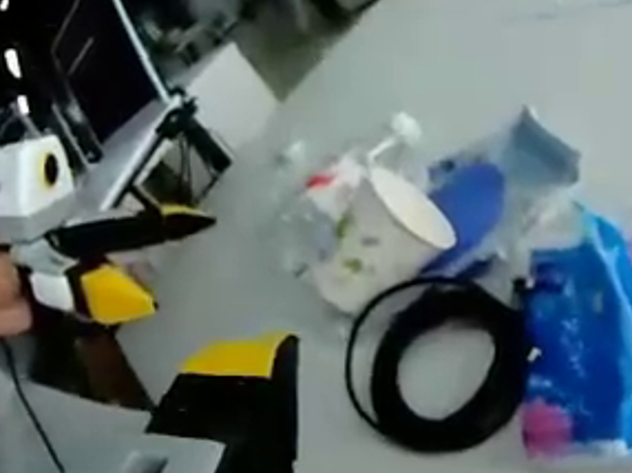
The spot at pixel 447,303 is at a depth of 28.1 cm.
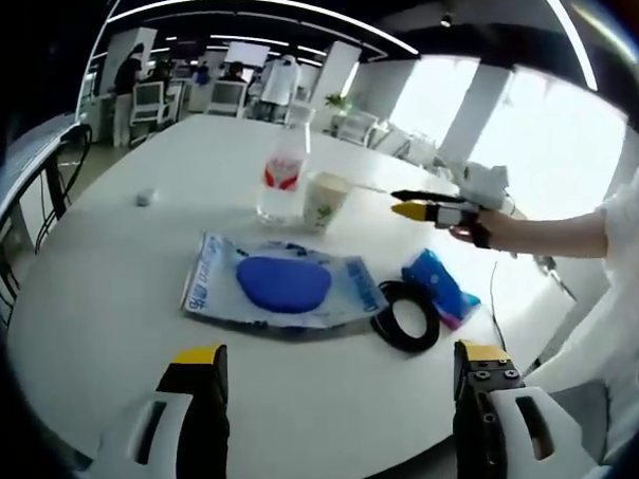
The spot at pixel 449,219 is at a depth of 28.2 cm.
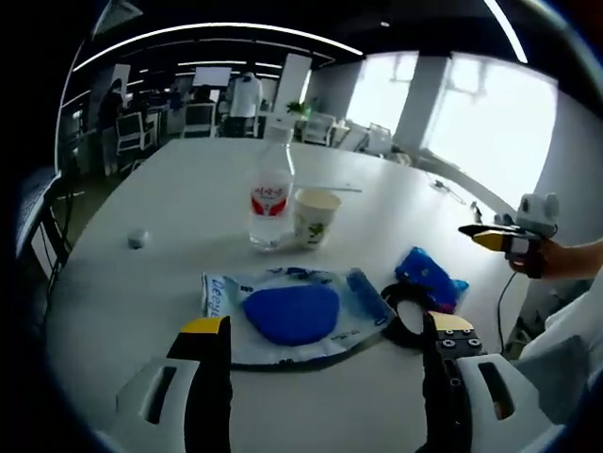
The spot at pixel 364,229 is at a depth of 41.5 cm.
